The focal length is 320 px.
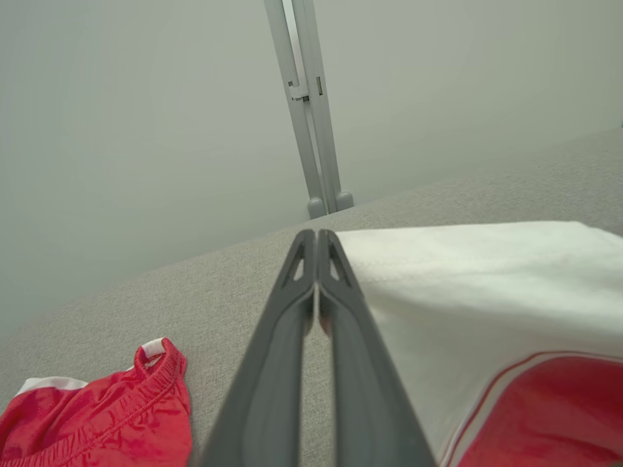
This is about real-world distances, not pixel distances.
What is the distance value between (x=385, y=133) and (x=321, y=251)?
683 millimetres

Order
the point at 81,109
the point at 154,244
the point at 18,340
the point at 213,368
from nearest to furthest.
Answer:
the point at 213,368, the point at 18,340, the point at 81,109, the point at 154,244

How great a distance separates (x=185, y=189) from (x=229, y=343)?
18.49 inches

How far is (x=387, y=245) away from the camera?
108mm

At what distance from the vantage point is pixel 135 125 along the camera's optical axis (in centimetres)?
57.7

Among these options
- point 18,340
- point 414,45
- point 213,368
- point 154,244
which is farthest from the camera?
point 154,244

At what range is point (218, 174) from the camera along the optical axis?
66.6 cm

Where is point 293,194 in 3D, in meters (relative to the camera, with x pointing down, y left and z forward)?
(-0.091, 0.041, 0.738)

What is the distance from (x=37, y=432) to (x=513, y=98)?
1.00 m

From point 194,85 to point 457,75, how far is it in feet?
1.83

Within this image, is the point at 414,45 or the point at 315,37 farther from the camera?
the point at 414,45

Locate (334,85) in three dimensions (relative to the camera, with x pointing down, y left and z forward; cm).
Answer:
(-29.9, -4.7, 62.9)

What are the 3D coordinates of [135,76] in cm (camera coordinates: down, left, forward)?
(-27.8, 31.0, 53.9)

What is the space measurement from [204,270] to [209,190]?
33.3 centimetres

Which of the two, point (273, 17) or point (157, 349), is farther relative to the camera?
point (273, 17)

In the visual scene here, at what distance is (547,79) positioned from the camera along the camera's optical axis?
0.76 meters

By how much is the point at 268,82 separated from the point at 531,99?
663 mm

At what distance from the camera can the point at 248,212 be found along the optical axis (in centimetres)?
72.9

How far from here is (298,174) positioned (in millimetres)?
717

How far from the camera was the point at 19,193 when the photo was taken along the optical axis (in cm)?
57.6

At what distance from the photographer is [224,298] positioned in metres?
0.33

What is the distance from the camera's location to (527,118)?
80.4cm

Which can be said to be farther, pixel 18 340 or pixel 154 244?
pixel 154 244
